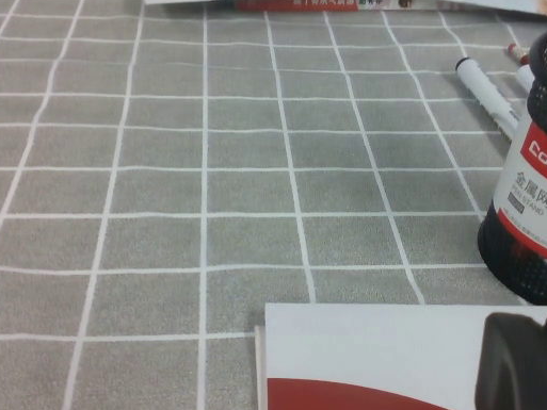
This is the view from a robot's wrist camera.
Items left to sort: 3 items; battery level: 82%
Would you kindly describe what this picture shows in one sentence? A grey surface with a white grid holds a black mesh pen stand with a red and white label, a few pens, and flat red and white items at the top and bottom edges.
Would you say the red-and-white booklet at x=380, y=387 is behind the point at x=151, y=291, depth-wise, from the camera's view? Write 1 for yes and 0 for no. 0
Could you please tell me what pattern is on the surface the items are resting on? White grid lines
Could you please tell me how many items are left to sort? 3 items
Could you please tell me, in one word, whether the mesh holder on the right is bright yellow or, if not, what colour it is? Black
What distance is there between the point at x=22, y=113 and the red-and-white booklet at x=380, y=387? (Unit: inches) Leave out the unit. 10.6
